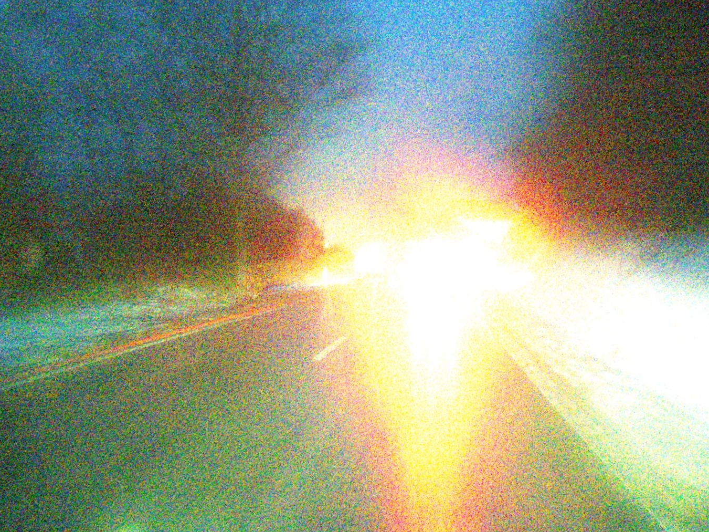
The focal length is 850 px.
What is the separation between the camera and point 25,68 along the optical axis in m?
17.3

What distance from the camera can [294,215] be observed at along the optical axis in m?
79.6

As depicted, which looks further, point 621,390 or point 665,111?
point 665,111

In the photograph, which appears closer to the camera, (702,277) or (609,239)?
(702,277)

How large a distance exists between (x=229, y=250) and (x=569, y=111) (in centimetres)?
1352

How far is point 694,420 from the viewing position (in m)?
7.70

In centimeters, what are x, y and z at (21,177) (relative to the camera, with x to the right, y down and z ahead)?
(-673, -171, 1774)

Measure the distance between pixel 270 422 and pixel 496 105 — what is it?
3712 centimetres

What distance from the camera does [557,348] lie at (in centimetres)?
1371

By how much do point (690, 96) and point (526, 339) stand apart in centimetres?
961

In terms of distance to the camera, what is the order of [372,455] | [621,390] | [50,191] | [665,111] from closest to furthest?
[372,455] < [621,390] < [50,191] < [665,111]

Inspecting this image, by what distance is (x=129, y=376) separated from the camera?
35.7 ft

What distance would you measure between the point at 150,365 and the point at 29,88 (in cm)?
844

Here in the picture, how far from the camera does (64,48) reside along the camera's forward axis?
59.2 feet

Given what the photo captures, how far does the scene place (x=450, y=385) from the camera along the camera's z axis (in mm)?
10526

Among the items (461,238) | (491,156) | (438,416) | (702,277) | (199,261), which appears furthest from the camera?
(461,238)

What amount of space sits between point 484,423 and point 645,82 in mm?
17875

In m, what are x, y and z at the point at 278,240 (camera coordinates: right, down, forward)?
(-6.75, -2.15, 76.57)

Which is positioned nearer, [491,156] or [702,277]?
[702,277]

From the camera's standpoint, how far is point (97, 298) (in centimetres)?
2236

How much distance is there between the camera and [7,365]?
10755 mm

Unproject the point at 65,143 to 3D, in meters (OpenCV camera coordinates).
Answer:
(-7.22, -2.92, 21.79)

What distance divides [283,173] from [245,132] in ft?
28.6
